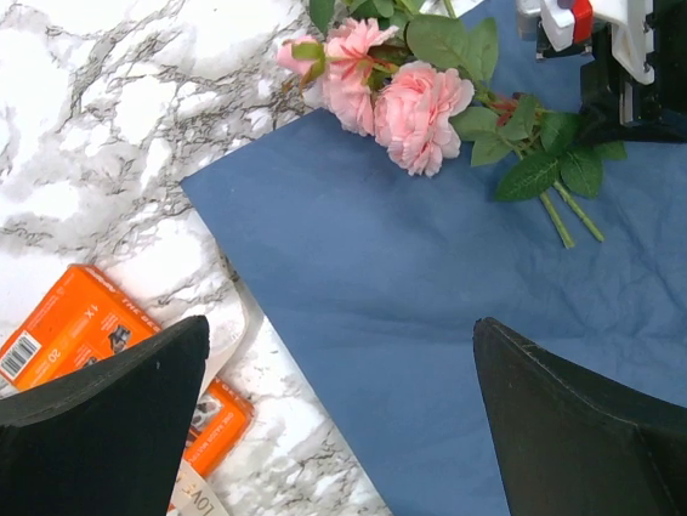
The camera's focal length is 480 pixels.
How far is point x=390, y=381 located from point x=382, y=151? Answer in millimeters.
Roughly 178 millimeters.

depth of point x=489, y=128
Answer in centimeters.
33.0 centimeters.

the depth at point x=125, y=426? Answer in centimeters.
9.8 centimeters, roughly.

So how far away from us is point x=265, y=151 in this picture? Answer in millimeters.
I'd say 370 millimeters.

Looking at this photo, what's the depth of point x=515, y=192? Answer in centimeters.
Depth: 34.7 centimeters.

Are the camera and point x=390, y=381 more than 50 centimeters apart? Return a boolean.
False

